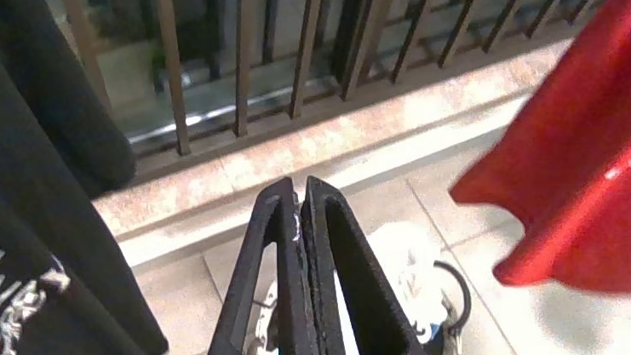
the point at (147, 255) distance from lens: 4.0 ft.
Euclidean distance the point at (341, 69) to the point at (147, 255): 1.9 ft.
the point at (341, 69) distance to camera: 4.0 ft.
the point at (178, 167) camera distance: 3.7 ft.
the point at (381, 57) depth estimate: 4.1 ft.
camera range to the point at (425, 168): 5.0 ft.
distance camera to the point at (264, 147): 4.0 ft.
